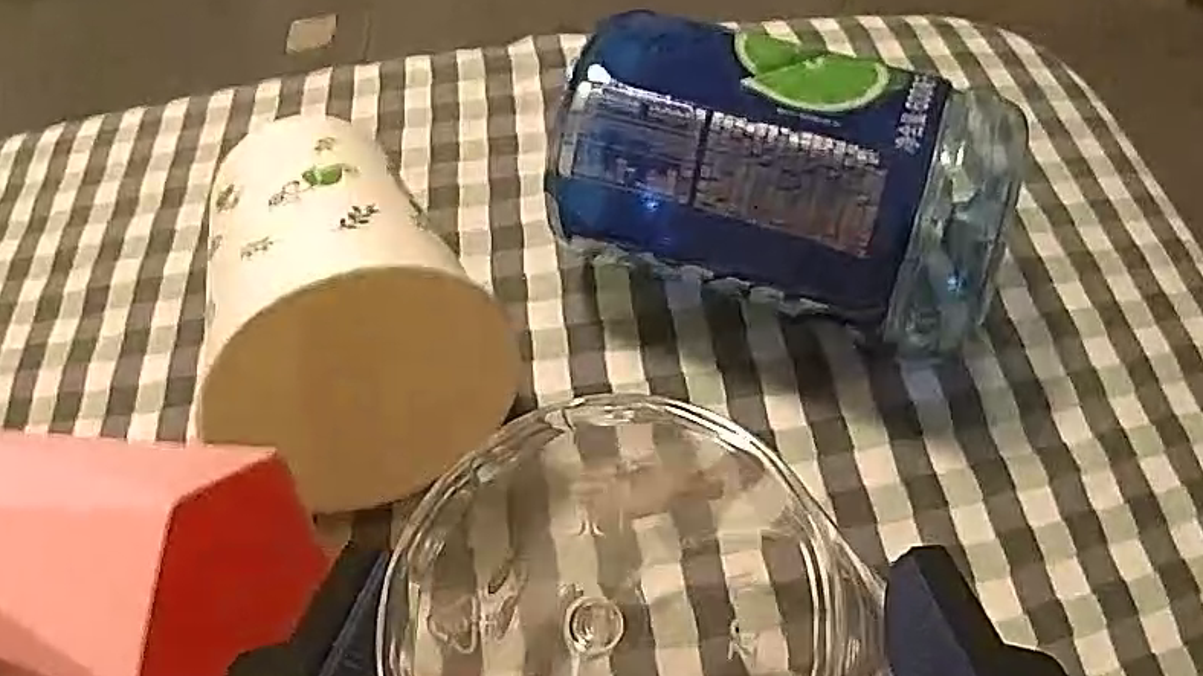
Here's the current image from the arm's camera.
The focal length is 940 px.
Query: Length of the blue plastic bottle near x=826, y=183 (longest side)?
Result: 107 millimetres.
